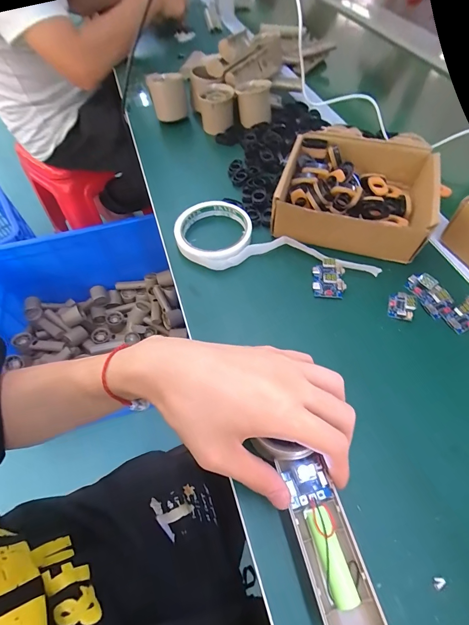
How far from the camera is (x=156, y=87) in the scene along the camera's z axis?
19.20 inches

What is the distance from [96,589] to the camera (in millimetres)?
278

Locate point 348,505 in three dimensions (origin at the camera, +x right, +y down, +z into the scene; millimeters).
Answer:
(84, 143, 232)

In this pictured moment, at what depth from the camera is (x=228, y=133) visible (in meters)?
0.51

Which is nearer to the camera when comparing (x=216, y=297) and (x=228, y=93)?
(x=216, y=297)

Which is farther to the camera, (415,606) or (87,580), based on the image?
(87,580)

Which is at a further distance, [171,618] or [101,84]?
[101,84]

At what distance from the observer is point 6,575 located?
210 mm

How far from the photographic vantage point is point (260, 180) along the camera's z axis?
41.6cm

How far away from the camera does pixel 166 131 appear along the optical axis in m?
0.54

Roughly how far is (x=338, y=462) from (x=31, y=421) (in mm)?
235

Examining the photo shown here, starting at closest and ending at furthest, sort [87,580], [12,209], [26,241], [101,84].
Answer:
[87,580]
[101,84]
[26,241]
[12,209]

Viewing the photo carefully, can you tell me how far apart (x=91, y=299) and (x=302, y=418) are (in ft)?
3.32

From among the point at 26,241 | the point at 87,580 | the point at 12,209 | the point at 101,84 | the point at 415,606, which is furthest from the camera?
the point at 12,209

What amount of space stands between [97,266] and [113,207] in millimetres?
214

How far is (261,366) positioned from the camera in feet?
0.68

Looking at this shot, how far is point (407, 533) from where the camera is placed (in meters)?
0.22

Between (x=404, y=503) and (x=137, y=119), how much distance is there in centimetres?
64.3

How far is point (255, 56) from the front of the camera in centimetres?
51.4

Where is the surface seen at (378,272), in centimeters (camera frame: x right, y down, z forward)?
(15.7, -4.3, 34.3)

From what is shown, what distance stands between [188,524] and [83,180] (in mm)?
926

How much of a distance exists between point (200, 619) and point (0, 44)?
3.022ft

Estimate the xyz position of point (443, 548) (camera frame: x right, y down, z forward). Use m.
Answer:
(0.144, 0.163, 0.216)
